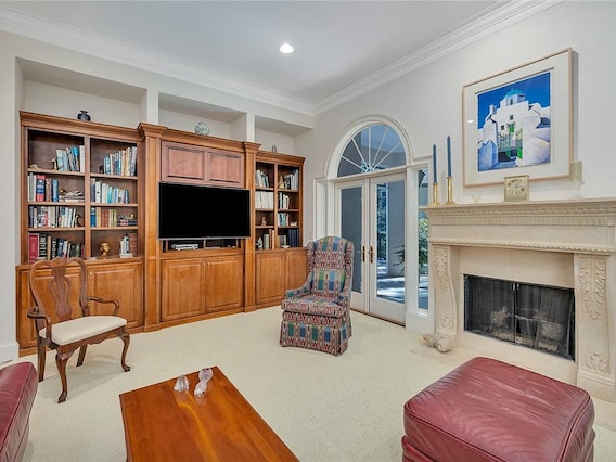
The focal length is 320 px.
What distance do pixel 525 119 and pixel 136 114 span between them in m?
4.53

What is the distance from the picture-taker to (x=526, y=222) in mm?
2714

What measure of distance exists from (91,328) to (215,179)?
7.91ft

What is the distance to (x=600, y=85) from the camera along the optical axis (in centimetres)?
243

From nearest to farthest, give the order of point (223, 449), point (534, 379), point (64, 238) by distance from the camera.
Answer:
point (223, 449), point (534, 379), point (64, 238)

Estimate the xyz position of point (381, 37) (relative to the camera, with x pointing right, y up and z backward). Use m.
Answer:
(0.79, 2.09, -3.41)

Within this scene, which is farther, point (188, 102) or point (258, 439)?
point (188, 102)

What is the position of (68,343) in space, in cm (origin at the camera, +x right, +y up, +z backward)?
(-179, -84, -240)

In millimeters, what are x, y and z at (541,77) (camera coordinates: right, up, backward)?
(2018, 1323, -2710)

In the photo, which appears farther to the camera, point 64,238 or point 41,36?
point 64,238

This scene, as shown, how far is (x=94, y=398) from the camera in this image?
2.35 meters

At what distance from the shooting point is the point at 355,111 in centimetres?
459

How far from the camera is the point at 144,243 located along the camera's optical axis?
12.6 feet

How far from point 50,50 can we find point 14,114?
2.56ft

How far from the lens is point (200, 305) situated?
4236mm

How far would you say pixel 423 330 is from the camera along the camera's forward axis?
366 centimetres

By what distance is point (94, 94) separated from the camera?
13.1 ft

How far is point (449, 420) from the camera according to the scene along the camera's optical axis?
137 cm

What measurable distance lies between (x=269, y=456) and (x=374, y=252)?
354 centimetres

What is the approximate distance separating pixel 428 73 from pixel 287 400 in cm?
365

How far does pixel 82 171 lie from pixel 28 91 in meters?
1.08

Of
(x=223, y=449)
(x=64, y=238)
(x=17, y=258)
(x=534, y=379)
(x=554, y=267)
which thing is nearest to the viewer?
(x=223, y=449)

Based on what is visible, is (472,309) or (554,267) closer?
(554,267)
